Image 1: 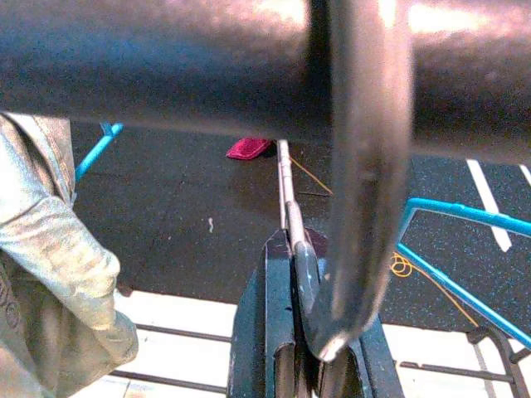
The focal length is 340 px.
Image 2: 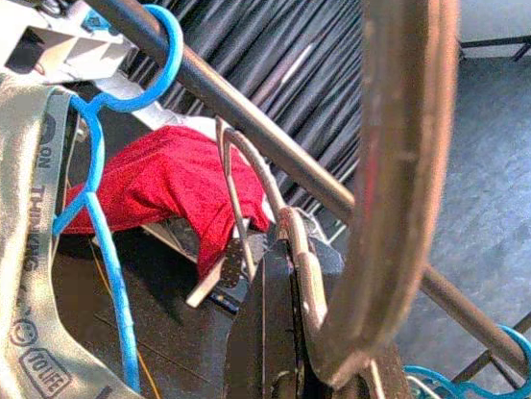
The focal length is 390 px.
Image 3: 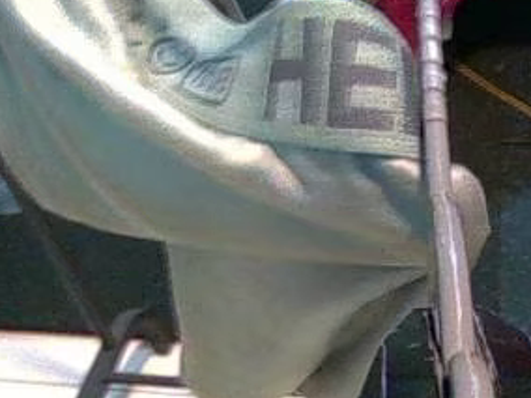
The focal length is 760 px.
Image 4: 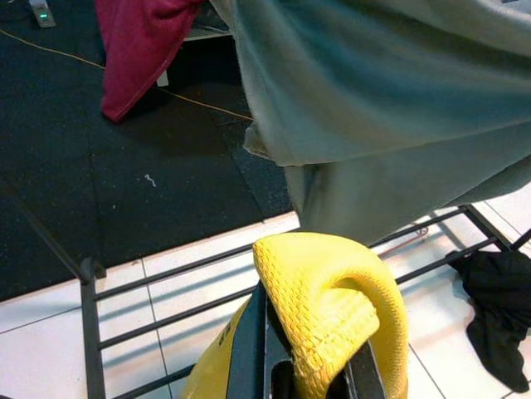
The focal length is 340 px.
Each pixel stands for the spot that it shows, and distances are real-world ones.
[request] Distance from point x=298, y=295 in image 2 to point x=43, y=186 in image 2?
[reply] 0.158 m
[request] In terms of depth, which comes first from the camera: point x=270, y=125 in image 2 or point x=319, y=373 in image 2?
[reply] point x=319, y=373 in image 2
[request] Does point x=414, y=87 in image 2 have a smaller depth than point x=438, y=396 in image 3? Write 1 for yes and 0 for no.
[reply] 1
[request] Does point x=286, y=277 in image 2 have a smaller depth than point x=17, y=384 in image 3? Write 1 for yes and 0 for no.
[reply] 1
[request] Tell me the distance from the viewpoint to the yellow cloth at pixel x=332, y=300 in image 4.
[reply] 0.071 m
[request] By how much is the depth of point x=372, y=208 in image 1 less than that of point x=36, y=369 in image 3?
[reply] 1.020 m
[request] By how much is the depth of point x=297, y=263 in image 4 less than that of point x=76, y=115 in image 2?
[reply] 0.115 m
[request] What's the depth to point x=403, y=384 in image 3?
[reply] 0.078 m
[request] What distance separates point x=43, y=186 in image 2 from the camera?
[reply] 0.184 m
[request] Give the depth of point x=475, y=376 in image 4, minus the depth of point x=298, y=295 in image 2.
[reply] 0.706 m
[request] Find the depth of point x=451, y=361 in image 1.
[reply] 0.830 m
